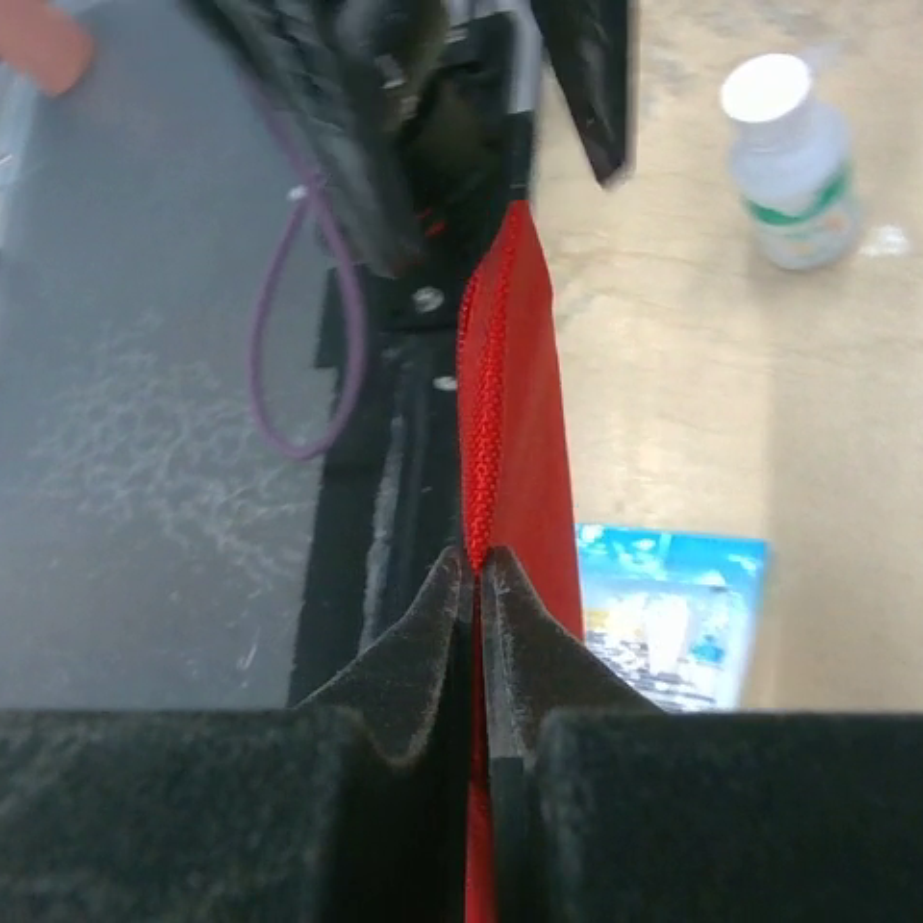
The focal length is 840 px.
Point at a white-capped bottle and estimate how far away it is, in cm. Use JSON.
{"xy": [791, 152], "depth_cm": 31.2}
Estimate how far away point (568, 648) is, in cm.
9.6
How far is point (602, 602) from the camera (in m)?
0.379
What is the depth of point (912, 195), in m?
0.364
